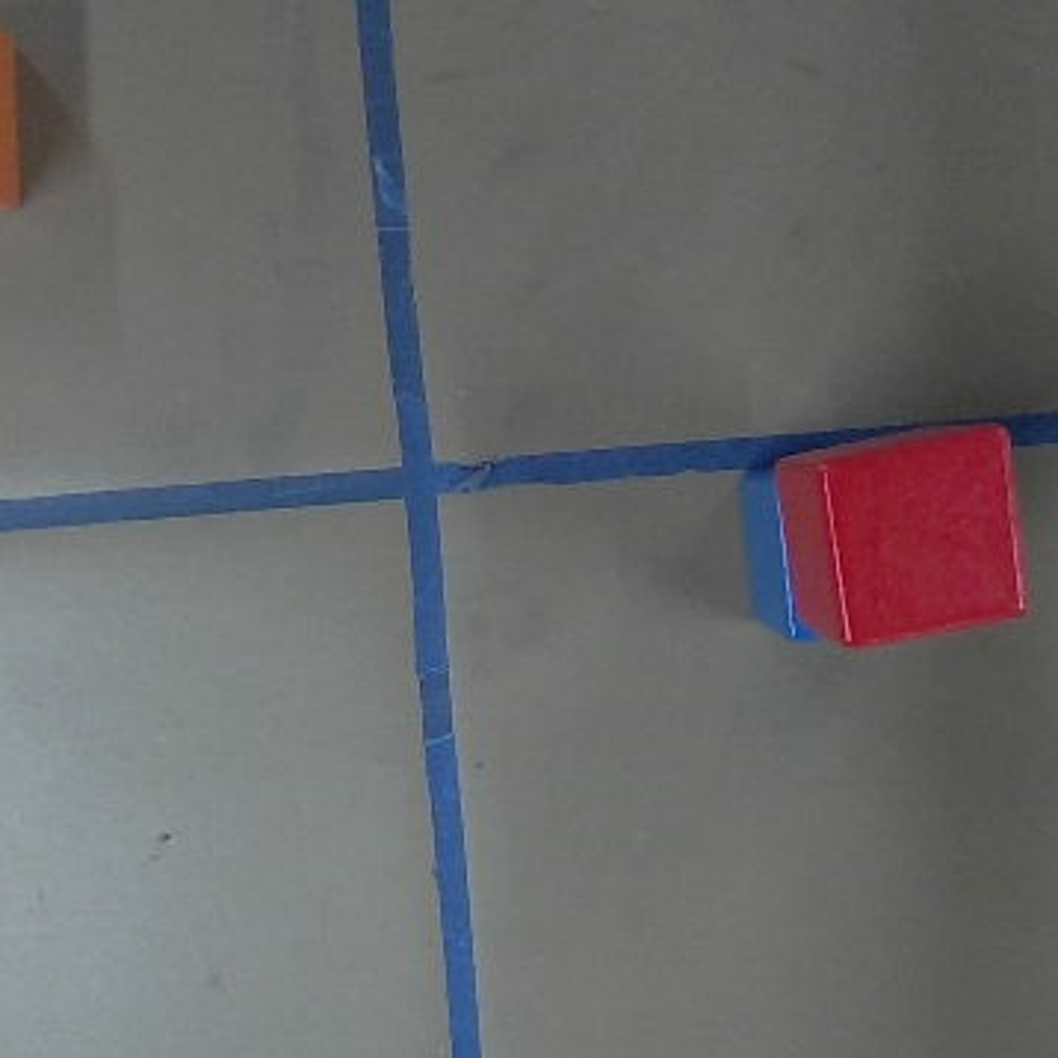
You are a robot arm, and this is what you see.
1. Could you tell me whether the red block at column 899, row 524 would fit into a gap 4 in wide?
yes
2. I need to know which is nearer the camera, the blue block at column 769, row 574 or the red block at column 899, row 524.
the red block
